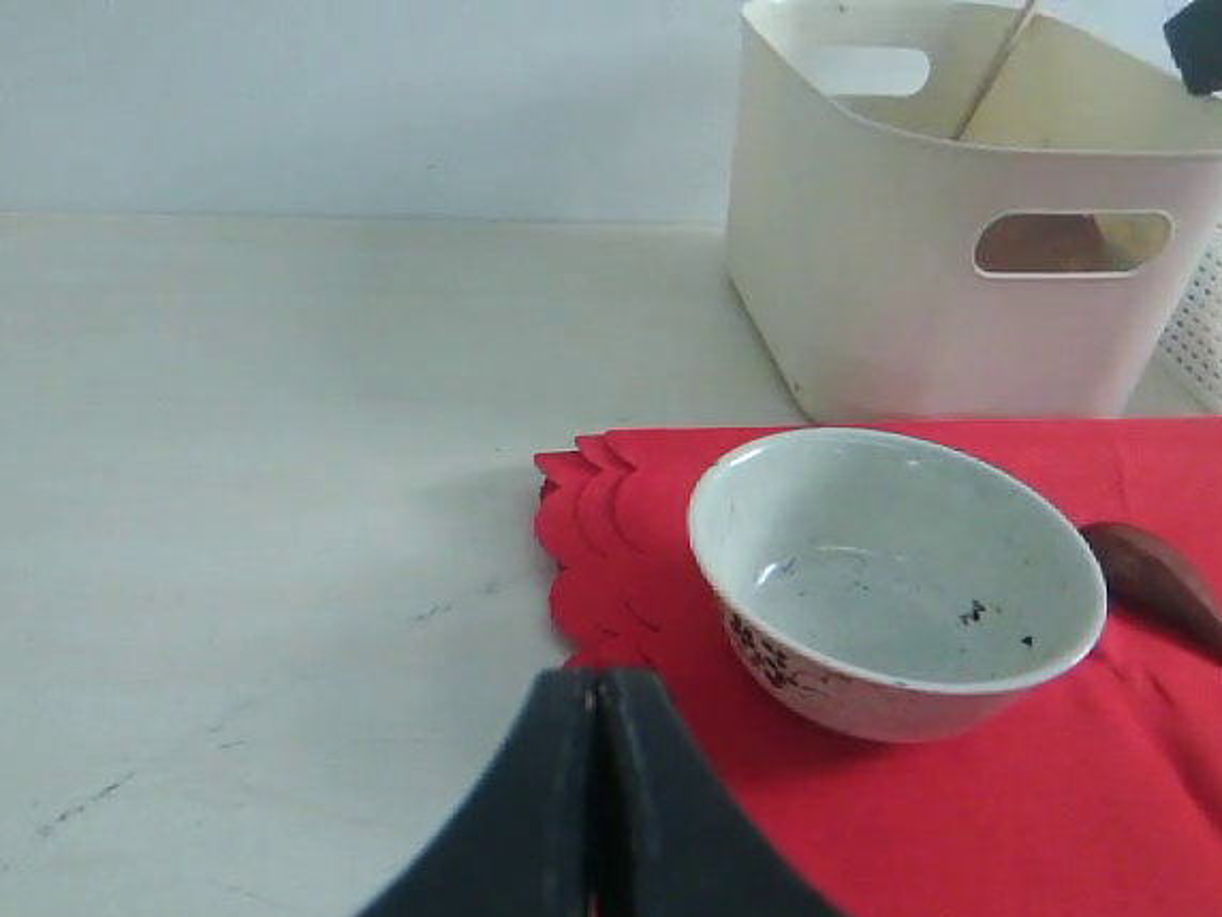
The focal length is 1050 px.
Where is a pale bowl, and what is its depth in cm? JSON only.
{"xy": [896, 580], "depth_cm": 39.6}
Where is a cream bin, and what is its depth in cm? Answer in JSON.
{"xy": [941, 300], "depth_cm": 41.7}
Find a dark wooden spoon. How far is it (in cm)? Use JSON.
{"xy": [1176, 588], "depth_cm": 37.8}
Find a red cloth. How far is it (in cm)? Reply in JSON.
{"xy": [1026, 858], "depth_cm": 30.3}
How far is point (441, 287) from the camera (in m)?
0.583
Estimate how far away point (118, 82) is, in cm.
59.3
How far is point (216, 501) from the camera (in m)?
0.421
